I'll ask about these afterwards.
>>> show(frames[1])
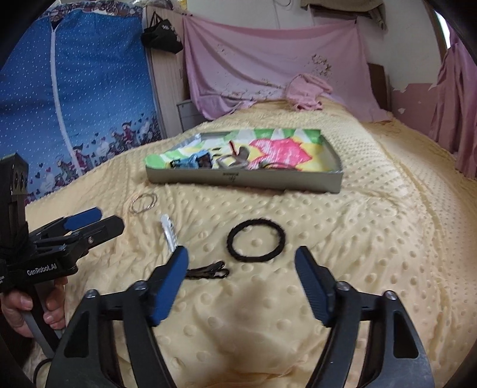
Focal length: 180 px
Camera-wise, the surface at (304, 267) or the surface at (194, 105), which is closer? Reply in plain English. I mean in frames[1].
Should be the surface at (304, 267).

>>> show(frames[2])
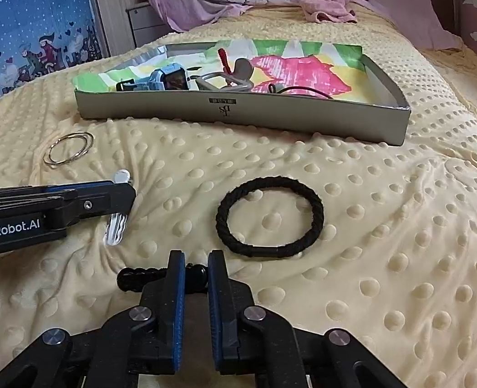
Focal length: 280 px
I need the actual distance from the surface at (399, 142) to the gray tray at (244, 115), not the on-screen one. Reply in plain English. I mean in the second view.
Just about 13.9 centimeters.

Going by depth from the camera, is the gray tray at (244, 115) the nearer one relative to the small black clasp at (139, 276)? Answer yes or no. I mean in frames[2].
no

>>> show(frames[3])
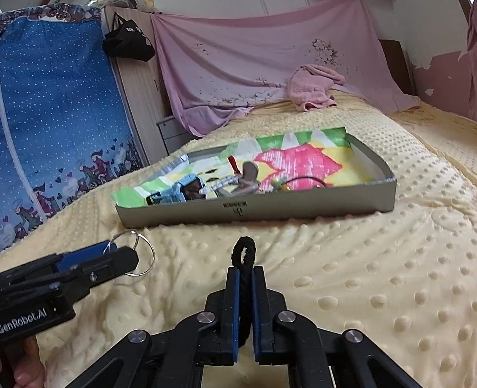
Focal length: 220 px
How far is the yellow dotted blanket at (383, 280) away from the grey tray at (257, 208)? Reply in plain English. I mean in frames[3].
Just about 13.3 centimeters.

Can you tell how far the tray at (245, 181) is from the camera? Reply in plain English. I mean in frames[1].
Somewhere near 26.8 centimeters.

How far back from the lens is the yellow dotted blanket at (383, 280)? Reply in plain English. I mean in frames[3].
Around 11.1 centimeters.

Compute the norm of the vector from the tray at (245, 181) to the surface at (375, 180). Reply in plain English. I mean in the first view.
About 23.2 centimeters.

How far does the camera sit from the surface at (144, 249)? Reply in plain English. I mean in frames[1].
Its depth is about 19.0 centimeters.

